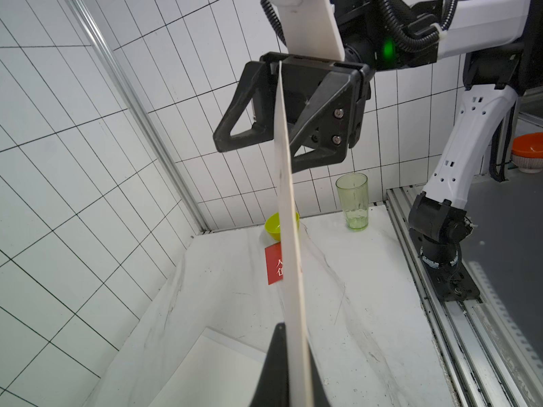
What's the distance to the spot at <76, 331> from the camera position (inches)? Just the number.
21.1
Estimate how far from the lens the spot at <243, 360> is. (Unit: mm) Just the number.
444
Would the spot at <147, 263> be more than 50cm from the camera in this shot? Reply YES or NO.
YES
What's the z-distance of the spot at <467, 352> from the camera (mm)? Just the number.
337
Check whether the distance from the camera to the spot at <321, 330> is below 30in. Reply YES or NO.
YES
